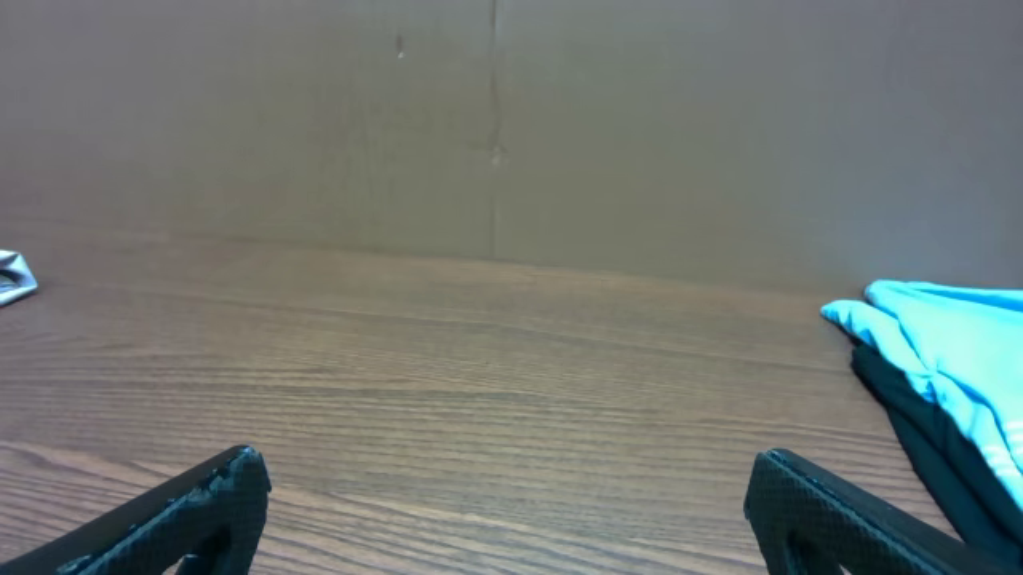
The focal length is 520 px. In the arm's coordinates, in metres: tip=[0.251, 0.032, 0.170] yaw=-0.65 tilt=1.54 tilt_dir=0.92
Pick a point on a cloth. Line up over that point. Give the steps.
Cloth: at (961, 481)
Spot straight below the gripper: below the picture
Gap right in the picture ≈ 0.301 m
Gap up in the picture ≈ 0.175 m
Picture right, in the arm's axes = (cos(yaw), sin(yaw)) = (cos(-0.65), sin(-0.65)) = (0.796, -0.605)
Picture up, in the arm's axes = (-sin(yaw), cos(yaw)) = (0.605, 0.796)
Move = gap right · picture right + gap up · picture up = 0.301 · (0.796, -0.605) + 0.175 · (0.605, 0.796) = (0.345, -0.043) m
New position = tip + move = (0.251, 0.032) + (0.345, -0.043) = (0.596, -0.011) m
Distance to move = √(0.345² + (-0.043)²) = 0.348 m
Lined up before the move (within 0.02 m)? 0.348 ≥ 0.02, so no
